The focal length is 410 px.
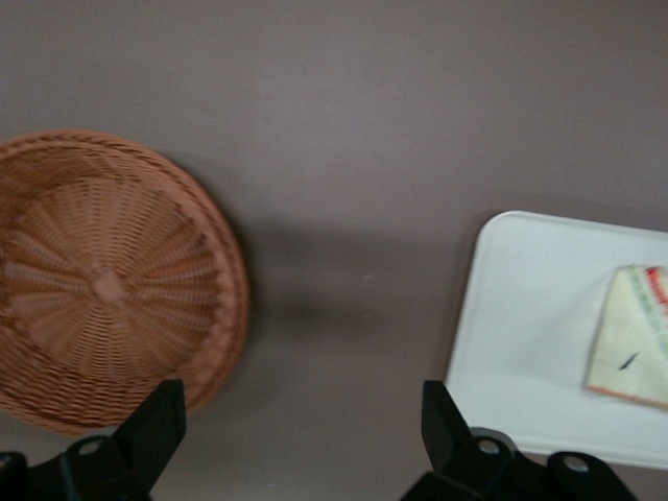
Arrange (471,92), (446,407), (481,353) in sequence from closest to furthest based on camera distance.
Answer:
(446,407)
(471,92)
(481,353)

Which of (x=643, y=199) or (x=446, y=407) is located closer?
(x=446, y=407)

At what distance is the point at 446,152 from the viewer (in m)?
0.398

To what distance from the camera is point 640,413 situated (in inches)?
18.01

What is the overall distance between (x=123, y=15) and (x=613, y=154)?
48.7 cm

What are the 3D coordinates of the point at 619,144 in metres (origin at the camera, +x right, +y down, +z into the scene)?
(0.281, -0.111, 0.399)

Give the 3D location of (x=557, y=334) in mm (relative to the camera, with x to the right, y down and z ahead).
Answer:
(240, 85, 436)

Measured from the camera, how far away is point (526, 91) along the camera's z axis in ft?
1.271

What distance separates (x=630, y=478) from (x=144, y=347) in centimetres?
57.6

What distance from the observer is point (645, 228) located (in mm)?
416

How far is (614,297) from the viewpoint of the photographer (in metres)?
0.420

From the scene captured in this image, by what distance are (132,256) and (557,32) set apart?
1.511 feet

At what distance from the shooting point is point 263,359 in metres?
0.440

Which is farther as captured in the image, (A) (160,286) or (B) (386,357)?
(B) (386,357)

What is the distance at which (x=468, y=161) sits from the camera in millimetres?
400

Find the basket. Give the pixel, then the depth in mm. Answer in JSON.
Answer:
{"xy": [103, 281], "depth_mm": 403}

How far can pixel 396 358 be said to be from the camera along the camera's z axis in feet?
1.453

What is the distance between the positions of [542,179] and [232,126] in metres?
0.311
